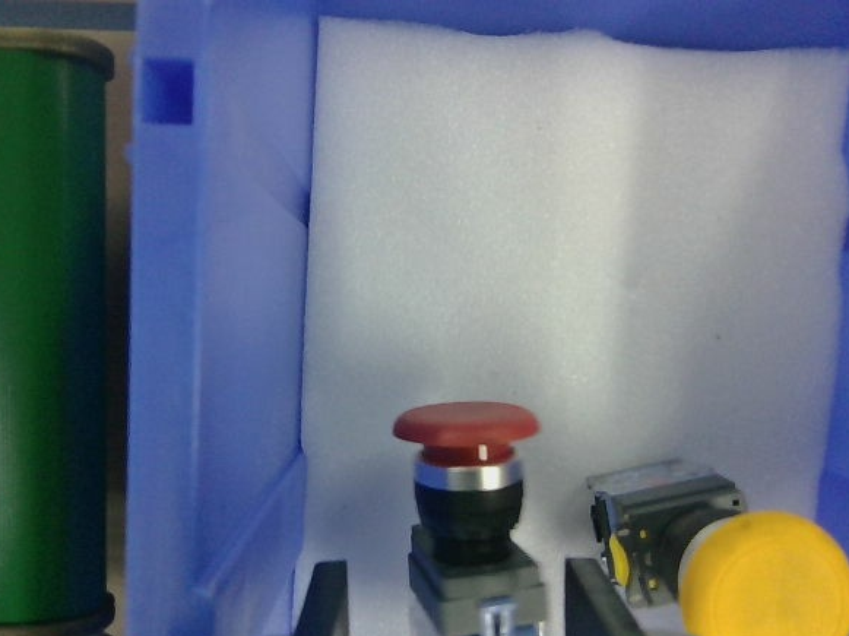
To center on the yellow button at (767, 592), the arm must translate right.
